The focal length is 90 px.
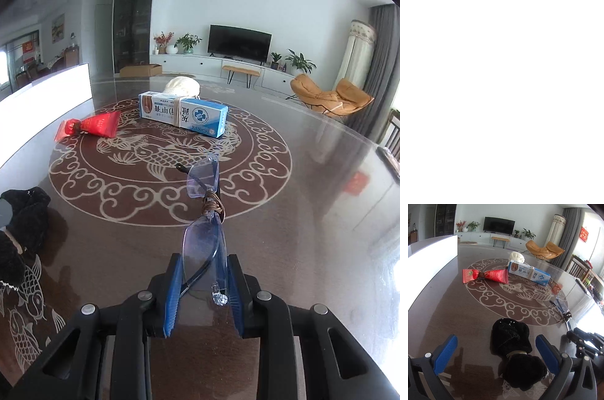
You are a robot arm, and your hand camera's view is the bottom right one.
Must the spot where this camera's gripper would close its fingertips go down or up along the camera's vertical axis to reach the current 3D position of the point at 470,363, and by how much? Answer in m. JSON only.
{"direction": "down", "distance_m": 0.044}

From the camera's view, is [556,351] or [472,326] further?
[472,326]

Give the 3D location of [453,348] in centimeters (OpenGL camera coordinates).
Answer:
(-6.2, -5.5, -8.7)

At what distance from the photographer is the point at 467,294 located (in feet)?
0.642

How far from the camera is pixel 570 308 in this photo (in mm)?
268

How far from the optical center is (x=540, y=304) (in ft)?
0.762

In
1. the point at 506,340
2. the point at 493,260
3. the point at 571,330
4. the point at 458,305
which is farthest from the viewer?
the point at 493,260

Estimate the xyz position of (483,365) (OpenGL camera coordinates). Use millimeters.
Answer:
(-30, -91, -109)

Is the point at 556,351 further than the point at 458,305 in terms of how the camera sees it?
No

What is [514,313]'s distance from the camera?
189mm

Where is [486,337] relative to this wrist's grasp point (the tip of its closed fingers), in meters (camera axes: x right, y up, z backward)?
(-0.017, -0.013, -0.014)

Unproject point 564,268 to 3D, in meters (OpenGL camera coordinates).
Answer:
(1.605, 0.922, -2.039)

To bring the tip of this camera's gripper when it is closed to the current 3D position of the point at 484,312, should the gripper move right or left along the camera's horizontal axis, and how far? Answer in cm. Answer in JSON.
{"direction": "left", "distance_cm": 2.7}

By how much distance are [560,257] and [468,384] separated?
2861mm

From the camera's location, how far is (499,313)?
0.181m

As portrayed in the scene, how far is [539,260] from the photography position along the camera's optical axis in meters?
0.549

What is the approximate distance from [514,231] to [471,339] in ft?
9.943

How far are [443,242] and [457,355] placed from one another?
0.306 meters

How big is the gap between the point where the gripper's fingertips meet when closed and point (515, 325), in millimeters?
32

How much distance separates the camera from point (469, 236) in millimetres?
2140

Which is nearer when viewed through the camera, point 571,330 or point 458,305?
point 458,305

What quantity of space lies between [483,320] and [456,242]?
34.7cm

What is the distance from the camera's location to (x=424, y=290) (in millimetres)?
168

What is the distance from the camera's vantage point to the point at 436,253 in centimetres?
18.2

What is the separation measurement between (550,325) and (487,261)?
1.009ft

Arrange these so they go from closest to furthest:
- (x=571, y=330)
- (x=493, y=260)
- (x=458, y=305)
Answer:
1. (x=458, y=305)
2. (x=571, y=330)
3. (x=493, y=260)

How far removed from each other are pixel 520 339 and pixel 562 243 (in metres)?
2.959
